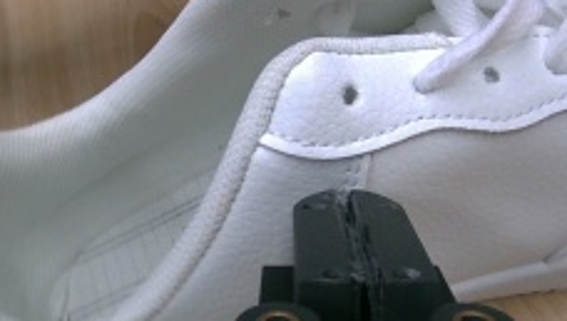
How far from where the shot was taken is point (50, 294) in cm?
14.8

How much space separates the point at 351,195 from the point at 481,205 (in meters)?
0.04

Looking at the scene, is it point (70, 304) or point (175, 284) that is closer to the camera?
point (175, 284)

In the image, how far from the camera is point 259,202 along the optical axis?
4.08 inches

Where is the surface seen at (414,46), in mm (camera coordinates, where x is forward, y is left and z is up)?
(111, -27, 23)

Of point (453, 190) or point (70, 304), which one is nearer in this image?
point (453, 190)

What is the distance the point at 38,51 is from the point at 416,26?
0.807ft

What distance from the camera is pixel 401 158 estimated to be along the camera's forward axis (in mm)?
108

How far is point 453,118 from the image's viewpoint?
0.11m

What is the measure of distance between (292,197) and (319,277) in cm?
2.2

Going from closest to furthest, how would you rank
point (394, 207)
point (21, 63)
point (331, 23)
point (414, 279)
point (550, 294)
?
1. point (414, 279)
2. point (394, 207)
3. point (331, 23)
4. point (550, 294)
5. point (21, 63)

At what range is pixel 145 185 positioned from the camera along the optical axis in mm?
154

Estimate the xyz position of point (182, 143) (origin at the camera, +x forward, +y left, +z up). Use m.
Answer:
(0.151, 0.028, 0.005)

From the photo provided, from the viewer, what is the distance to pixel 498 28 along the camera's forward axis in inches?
4.31

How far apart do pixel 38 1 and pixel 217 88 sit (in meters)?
0.25

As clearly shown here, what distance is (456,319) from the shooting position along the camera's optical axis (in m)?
0.07

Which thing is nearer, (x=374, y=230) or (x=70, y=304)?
(x=374, y=230)

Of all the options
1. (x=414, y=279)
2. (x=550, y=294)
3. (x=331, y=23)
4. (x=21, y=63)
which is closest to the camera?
(x=414, y=279)

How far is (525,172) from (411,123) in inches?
1.15

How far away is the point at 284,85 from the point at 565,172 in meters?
0.07

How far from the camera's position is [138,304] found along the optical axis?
4.46 inches

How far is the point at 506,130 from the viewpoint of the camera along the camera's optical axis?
110 mm

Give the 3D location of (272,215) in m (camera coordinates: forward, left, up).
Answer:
(0.097, 0.002, -0.010)
